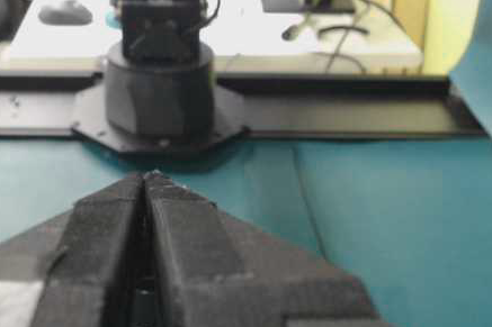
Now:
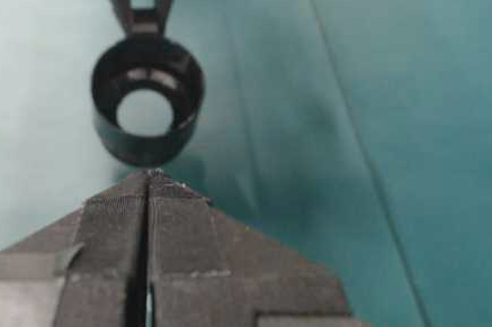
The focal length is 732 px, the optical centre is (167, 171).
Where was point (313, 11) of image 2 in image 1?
[311, 220]
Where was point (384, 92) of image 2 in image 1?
[376, 298]
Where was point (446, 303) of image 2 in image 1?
out of view
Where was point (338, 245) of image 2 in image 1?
out of view
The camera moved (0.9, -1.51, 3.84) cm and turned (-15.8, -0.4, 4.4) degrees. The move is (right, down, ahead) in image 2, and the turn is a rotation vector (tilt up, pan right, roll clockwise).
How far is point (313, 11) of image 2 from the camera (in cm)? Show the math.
Same point in image 1: (311, 220)
Lens distortion: small
With the camera's turn undone = (311, 220) rotated by (15.8, 0.4, -4.4) degrees = (315, 4)
Parallax in y = 4 - 11 = -7 px, too small to triangulate
Estimated depth: about 62.6 cm
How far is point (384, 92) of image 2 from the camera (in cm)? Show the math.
Same point in image 1: (376, 298)
Lens distortion: small
With the camera's turn undone = (376, 298) rotated by (15.8, 0.4, -4.4) degrees = (382, 78)
Parallax in y = 78 - 92 = -14 px
Pixels from centre = 78 - 171 = -93 px
Depth = (focal length * move down - pixels from centre * move ahead) / parallax = (732 * (-1.51) - (-93) * 3.84) / (-14) = (-1105.32 - (-357.12)) / (-14) = -748.2 / (-14) = 53.4 cm
